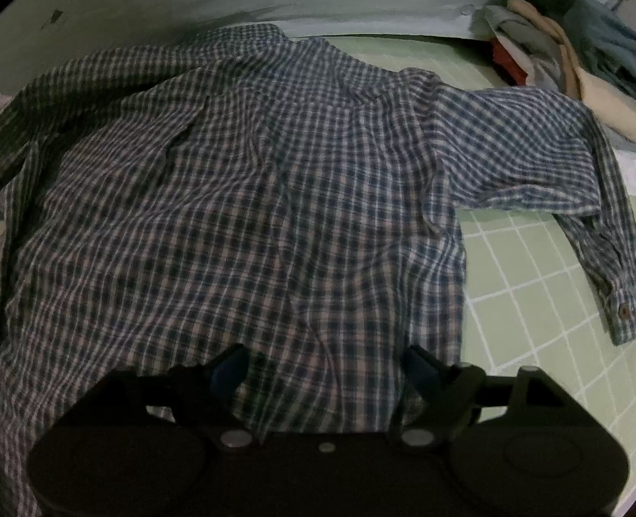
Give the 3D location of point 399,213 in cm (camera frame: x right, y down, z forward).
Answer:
(5.1, -2.9, 19.1)

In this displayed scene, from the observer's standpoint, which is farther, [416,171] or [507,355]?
[416,171]

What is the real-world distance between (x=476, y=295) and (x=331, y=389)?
0.110 meters

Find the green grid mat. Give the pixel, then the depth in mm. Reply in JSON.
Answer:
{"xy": [530, 276], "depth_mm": 188}

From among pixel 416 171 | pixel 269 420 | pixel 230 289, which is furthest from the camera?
pixel 416 171

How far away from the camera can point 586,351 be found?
0.161 m

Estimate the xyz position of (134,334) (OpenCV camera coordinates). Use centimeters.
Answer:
(-10.1, 4.0, 14.5)

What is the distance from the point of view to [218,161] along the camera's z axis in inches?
8.29

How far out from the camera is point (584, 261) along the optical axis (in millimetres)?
196

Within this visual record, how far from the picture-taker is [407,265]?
0.171 meters

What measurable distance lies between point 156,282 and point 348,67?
0.910ft

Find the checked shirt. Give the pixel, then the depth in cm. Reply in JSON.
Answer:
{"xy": [248, 185], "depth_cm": 19.6}

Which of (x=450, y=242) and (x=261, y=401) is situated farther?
(x=450, y=242)

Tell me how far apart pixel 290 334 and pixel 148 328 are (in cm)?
7.9

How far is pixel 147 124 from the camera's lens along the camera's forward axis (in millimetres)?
238

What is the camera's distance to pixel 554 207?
20.0cm

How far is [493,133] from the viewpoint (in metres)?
0.215

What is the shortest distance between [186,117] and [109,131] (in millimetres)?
87

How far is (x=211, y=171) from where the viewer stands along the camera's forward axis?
0.206 meters
